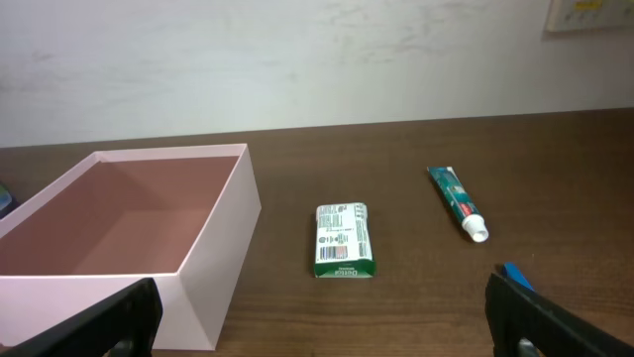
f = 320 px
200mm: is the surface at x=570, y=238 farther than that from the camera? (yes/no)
Yes.
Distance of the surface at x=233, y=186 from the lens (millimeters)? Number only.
313
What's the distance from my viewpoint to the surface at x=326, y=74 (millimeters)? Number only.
572
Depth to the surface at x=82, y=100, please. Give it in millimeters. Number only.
627
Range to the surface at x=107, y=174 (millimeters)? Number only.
396
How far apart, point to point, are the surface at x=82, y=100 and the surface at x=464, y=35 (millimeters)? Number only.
713
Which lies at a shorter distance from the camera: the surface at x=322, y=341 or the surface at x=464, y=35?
surface at x=322, y=341
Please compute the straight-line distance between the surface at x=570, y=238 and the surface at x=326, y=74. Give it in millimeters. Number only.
422
